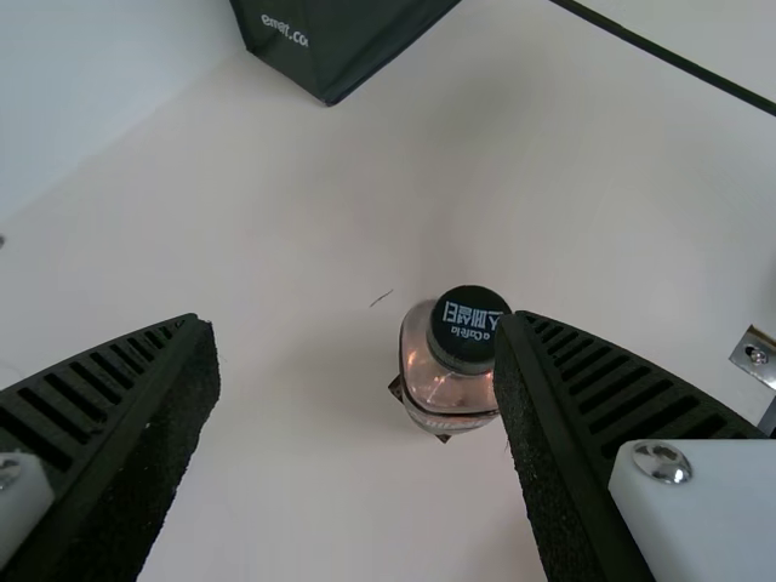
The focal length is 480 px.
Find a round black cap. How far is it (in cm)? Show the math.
Position in the image: (464, 315)
Edges: (452, 368), (479, 286)
Span in the image = sqrt((479 - 452)**2 + (368 - 286)**2) = 86 px
True span ~ 4.0 cm
Distance = focal length * true span / span in the image = 480 * 4.0 / 86 = 22.3 cm
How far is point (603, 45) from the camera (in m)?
0.507
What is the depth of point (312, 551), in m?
0.324
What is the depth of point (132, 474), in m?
0.077
